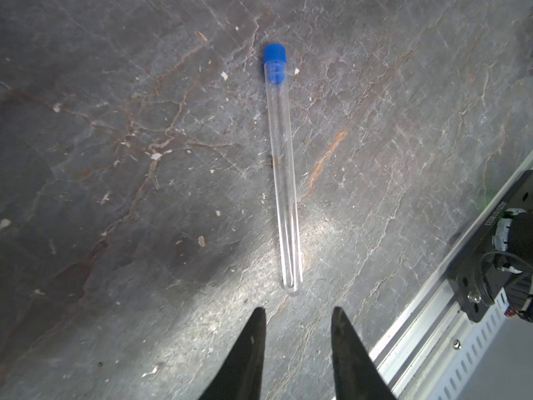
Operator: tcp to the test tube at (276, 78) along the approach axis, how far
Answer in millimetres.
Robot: Roughly 105 mm
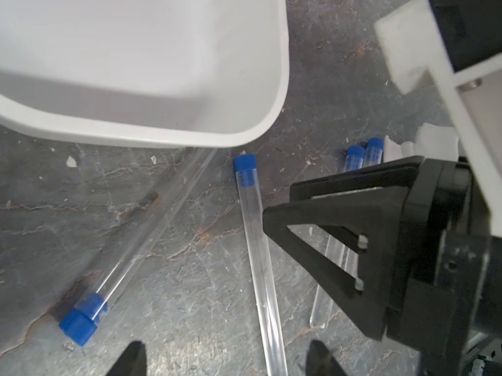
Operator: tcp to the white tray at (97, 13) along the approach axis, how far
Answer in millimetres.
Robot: Roughly 144 mm
